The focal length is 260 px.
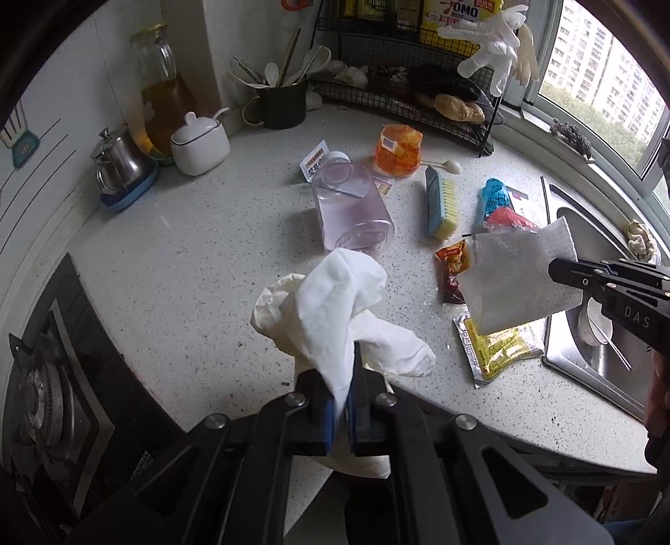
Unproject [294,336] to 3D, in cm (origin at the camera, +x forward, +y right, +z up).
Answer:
(9.2, -1.6, -2.0)

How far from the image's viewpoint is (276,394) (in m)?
0.194

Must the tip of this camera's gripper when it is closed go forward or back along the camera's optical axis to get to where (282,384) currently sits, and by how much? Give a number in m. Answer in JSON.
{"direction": "forward", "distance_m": 0.068}

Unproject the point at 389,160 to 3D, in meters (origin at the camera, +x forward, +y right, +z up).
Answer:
(0.311, 0.068, 0.161)

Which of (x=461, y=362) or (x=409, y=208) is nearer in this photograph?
(x=461, y=362)

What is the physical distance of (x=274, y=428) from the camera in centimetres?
6.2

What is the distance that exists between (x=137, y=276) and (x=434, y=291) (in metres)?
0.344

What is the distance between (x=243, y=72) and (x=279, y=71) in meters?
0.077

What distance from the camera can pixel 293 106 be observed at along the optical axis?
372 millimetres

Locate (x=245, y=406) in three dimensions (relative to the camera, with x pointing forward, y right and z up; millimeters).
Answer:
(186, -78, -104)

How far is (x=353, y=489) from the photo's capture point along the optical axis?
15.6 centimetres

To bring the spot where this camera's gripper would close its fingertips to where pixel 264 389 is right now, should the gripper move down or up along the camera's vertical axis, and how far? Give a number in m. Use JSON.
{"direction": "down", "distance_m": 0.055}

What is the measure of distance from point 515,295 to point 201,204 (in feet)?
1.229

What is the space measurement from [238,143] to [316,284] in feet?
1.343

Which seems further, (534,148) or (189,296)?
(534,148)

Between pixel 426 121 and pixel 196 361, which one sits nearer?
pixel 196 361

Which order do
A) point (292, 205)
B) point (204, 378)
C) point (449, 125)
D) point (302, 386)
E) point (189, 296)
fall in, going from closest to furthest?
point (302, 386) < point (204, 378) < point (189, 296) < point (292, 205) < point (449, 125)

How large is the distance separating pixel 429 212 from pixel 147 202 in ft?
1.368

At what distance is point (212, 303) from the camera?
0.760 feet

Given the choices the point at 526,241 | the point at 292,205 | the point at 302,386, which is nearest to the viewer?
the point at 302,386

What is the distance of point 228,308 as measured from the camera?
0.230 meters

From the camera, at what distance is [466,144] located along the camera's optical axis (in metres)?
0.397

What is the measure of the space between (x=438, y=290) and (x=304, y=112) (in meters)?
0.398

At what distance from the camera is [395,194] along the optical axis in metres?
0.314

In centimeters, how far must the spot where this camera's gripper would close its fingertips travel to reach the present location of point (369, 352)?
1.6

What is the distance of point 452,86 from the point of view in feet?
1.054

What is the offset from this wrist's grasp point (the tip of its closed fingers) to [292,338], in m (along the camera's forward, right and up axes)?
(-0.038, -0.017, 0.014)
